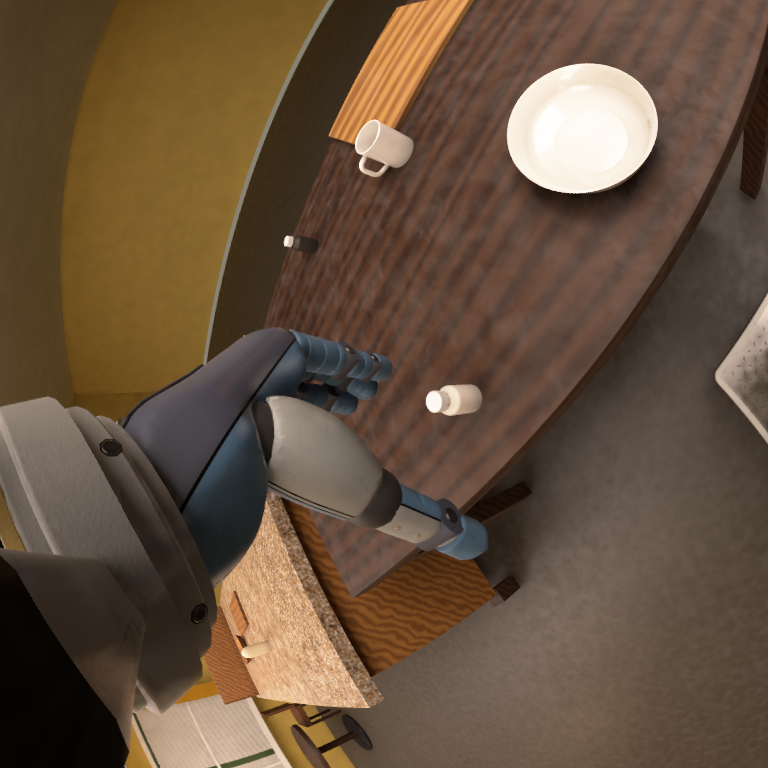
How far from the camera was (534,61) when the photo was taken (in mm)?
366

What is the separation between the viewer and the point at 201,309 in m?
6.145

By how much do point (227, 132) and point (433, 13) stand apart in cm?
541.3

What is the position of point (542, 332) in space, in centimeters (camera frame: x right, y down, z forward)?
(21.6, -7.0, 43.4)

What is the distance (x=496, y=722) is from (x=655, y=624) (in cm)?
131.9

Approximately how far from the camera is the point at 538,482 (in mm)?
1332

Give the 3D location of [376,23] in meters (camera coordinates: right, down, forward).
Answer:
(-0.074, -3.552, 2.076)

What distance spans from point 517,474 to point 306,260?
47.56 inches

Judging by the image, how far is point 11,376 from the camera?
226.6 centimetres

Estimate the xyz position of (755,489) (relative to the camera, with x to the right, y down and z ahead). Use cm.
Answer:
(123.5, 35.1, 62.8)

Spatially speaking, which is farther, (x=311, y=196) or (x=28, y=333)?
(x=28, y=333)

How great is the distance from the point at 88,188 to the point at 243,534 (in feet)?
21.206

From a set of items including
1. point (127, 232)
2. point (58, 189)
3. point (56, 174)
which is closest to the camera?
point (56, 174)

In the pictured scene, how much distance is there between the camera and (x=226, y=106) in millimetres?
3754

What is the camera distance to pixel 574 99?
0.326 meters

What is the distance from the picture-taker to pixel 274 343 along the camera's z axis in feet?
0.339

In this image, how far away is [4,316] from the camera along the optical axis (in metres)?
2.001

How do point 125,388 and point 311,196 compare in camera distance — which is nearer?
point 311,196

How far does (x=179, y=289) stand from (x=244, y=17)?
4.975 metres

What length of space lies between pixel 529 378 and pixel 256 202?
499.1cm

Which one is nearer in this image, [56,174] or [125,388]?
[56,174]

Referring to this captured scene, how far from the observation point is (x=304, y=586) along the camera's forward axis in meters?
0.967

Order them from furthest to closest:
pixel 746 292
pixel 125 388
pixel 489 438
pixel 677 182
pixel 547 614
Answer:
pixel 125 388, pixel 547 614, pixel 746 292, pixel 489 438, pixel 677 182
